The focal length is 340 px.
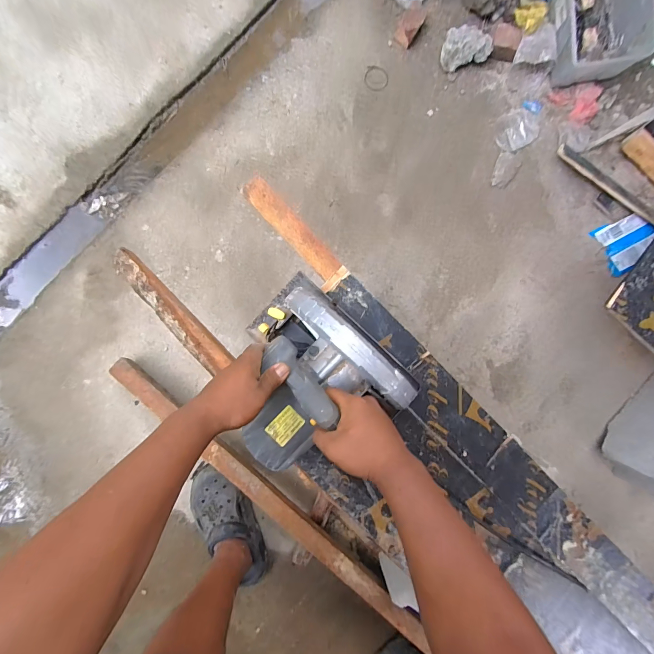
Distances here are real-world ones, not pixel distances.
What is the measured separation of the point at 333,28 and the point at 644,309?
35.01 inches

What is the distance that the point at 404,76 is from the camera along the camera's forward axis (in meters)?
0.813

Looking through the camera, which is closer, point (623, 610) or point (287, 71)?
point (623, 610)

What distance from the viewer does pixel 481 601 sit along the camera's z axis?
0.282 meters

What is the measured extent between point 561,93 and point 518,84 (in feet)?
0.383

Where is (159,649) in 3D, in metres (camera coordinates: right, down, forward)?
(-0.236, 0.456, 0.479)

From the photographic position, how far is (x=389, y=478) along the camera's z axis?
36.4 cm

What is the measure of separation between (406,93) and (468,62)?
0.517 feet

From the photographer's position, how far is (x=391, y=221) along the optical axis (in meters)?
0.817

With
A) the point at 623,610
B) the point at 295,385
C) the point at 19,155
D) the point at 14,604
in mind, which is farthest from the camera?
the point at 19,155

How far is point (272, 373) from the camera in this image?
42.8 centimetres

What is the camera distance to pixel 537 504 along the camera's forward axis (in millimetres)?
602

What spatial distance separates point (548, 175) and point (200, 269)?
89.2cm

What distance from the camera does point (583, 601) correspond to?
0.623 meters

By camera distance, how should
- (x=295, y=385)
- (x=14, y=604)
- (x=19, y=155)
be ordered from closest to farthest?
(x=14, y=604) → (x=295, y=385) → (x=19, y=155)

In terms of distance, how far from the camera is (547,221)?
0.847 meters

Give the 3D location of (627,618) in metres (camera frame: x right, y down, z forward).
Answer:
(0.542, 0.526, 0.613)

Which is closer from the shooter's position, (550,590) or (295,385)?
(295,385)

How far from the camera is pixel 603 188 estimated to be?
0.811 meters

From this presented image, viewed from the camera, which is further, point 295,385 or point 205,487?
point 205,487

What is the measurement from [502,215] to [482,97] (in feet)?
0.948

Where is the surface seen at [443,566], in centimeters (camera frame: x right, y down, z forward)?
(10.4, 21.4, 30.4)

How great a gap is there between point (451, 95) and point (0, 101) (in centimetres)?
102.1
